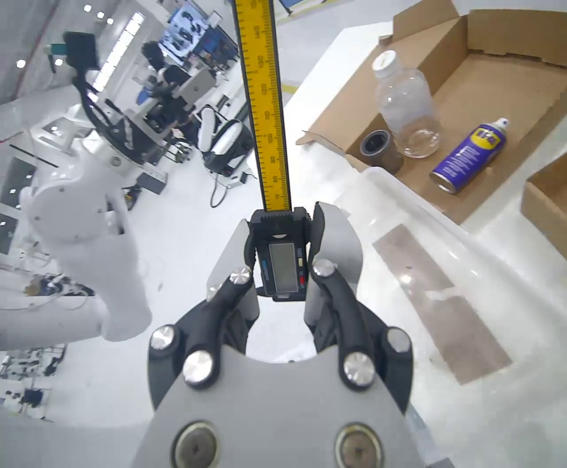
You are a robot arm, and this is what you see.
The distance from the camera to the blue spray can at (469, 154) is 27.1cm.
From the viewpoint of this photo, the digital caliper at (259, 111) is 9.9cm away.
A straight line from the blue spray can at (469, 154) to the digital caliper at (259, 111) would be 31.5cm long.
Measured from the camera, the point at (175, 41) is 475.9cm away.
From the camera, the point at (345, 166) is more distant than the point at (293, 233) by 36.3cm.
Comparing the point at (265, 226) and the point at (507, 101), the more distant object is the point at (507, 101).
